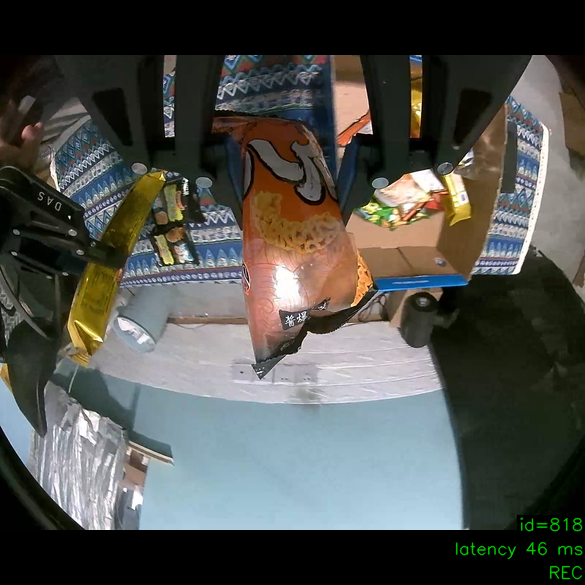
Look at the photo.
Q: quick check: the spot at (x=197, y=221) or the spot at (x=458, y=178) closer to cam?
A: the spot at (x=458, y=178)
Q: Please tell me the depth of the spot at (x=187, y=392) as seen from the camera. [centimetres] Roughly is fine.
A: about 76 centimeters
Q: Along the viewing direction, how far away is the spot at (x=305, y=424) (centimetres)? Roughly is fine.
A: about 66 centimeters
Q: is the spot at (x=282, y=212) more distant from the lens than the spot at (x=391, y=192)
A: no
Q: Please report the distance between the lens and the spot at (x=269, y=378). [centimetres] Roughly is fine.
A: about 81 centimeters
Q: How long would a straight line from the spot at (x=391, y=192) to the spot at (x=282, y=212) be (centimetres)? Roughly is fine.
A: about 17 centimeters
